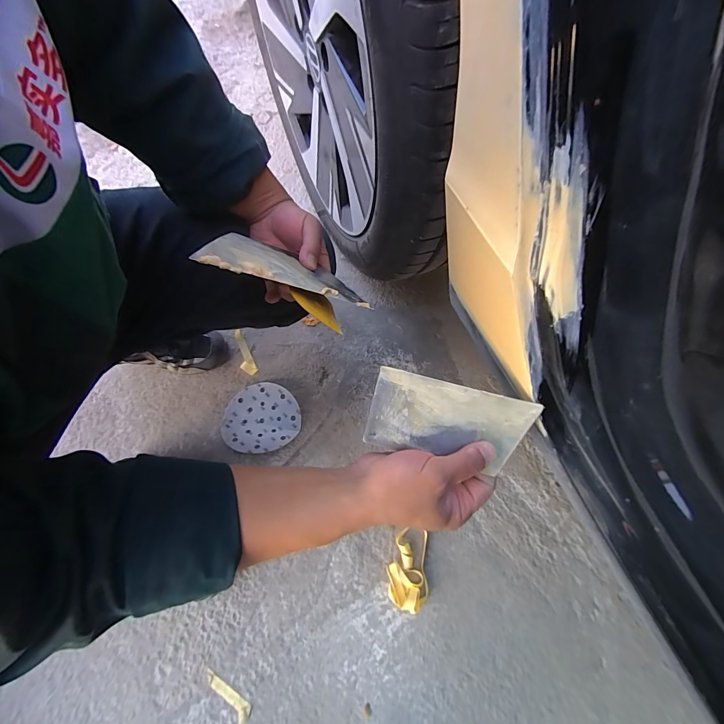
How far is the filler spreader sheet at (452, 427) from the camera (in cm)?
30.9
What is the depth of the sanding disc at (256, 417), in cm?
64.4
